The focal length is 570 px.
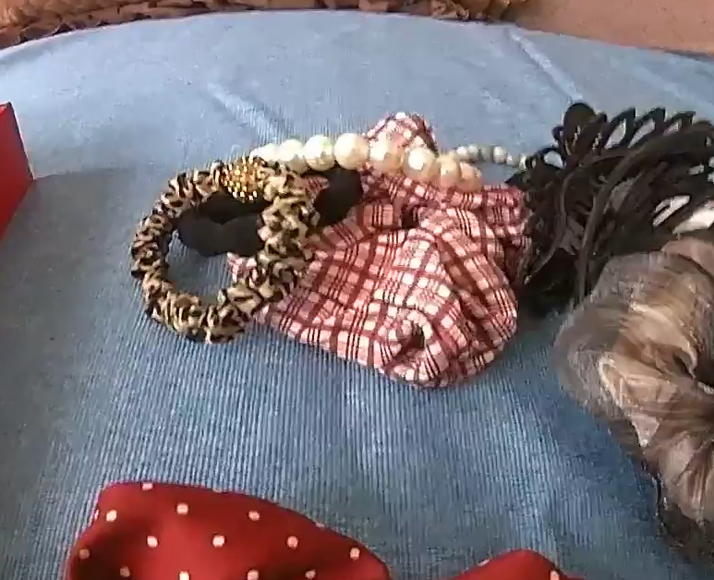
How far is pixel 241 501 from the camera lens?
3.11 inches

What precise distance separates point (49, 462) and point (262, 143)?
5.70 inches

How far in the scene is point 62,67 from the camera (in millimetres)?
284

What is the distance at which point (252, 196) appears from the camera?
14.7cm

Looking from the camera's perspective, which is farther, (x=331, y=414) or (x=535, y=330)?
(x=535, y=330)

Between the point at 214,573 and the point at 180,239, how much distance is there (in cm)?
10.8

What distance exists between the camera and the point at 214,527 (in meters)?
0.07

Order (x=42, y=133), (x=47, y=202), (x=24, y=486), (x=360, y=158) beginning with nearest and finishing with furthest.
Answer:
(x=24, y=486)
(x=360, y=158)
(x=47, y=202)
(x=42, y=133)

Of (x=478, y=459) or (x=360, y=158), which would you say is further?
(x=360, y=158)

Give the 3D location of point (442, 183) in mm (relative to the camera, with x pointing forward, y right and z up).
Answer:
(157, 24, 30)

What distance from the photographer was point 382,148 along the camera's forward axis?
15.1 centimetres

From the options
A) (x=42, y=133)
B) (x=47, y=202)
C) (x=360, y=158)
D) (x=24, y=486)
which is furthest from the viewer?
(x=42, y=133)

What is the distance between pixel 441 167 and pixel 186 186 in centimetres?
7.1

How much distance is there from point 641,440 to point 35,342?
153mm

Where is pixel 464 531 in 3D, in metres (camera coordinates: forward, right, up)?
(0.110, 0.024, -0.049)

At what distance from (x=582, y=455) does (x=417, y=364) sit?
4.7cm

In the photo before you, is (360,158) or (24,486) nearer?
(24,486)

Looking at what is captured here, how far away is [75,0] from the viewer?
342mm

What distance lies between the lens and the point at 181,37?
31.3 cm

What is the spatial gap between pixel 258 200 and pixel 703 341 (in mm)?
113

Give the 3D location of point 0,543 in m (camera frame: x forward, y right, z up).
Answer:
(0.094, -0.075, -0.051)

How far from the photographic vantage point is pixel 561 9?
42.1cm

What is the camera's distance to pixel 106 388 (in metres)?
0.13
